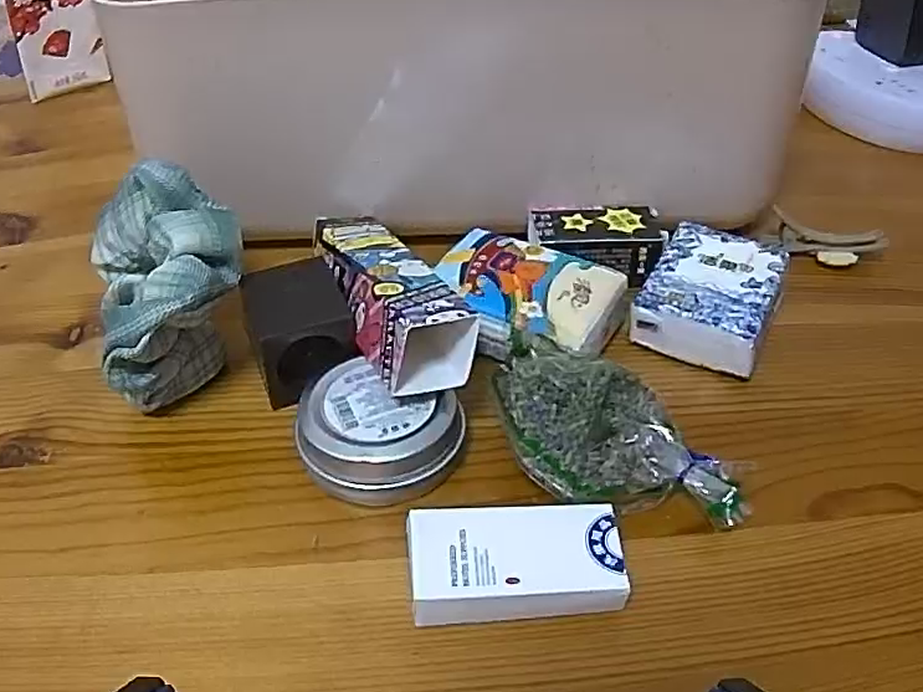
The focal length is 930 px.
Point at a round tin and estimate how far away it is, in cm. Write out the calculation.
Pixel: (367, 444)
Edge pixels: (299, 407), (452, 466)
Span in the image = √((452 - 299)² + (466 - 407)²) = 164 px
Physical span ≈ 5.0 cm
Distance = focal length × physical span / span in the image = 930 × 5.0 / 164 = 28.4 cm
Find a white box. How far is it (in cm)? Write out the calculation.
Pixel: (539, 560)
Edge pixels: (410, 568), (621, 553)
Span in the image = √((621 - 410)² + (568 - 553)²) = 212 px
Physical span ≈ 5.8 cm
Distance = focal length × physical span / span in the image = 930 × 5.8 / 212 = 25.4 cm
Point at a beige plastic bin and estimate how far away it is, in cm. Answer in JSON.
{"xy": [421, 51], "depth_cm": 30.0}
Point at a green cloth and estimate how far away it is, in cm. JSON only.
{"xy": [167, 241], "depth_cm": 28.7}
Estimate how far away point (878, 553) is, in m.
0.266
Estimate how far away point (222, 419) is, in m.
0.309
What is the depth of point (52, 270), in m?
0.375
